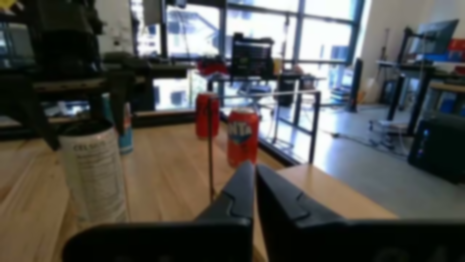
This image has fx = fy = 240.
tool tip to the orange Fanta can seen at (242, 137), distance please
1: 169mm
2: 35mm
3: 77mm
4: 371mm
4
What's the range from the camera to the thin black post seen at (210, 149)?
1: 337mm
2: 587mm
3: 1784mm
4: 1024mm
1
